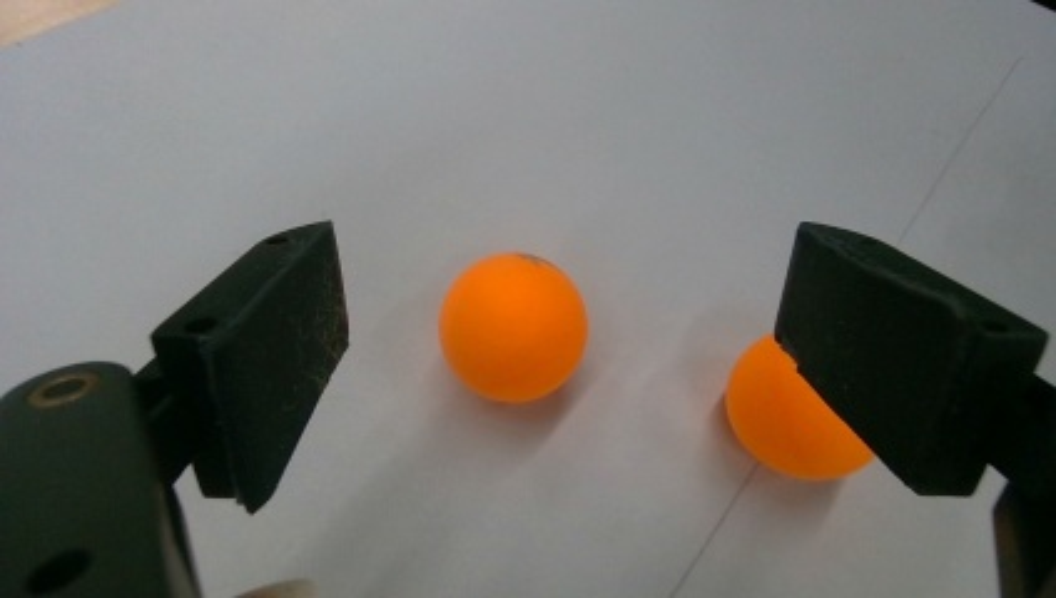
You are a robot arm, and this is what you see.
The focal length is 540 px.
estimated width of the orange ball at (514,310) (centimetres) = 3.7
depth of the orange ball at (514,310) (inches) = 5.1
